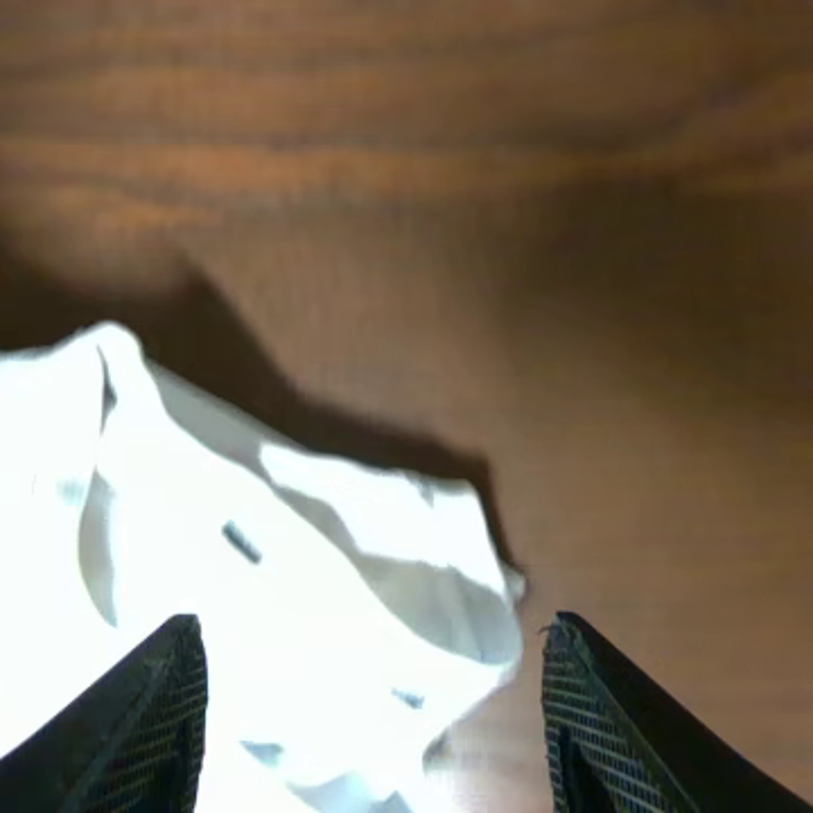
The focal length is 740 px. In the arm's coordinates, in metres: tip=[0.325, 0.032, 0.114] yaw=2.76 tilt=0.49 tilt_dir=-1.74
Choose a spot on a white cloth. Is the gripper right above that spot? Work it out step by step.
White cloth: pixel (337, 622)
Going straight down, the gripper lands at: (419, 547)
Gap right in the picture ~ -0.020 m
Gap up in the picture ~ -0.017 m
Picture right, in the arm's axes = (cos(yaw), sin(yaw)) = (cos(2.76), sin(2.76)) = (-0.928, 0.372)
Picture up, in the arm's axes = (-sin(yaw), cos(yaw)) = (-0.372, -0.928)
Move = gap right * picture right + gap up * picture up = -0.020 * (-0.928, 0.372) + (-0.017) * (-0.372, -0.928) = (0.025, 0.008) m
Target = tip + move = (0.325, 0.032) + (0.025, 0.008) = (0.350, 0.040) m
Distance to move = sqrt(0.025**2 + 0.008**2) = 0.026 m
Lined up (within 0.02 m)? 0.026 >= 0.02, so no
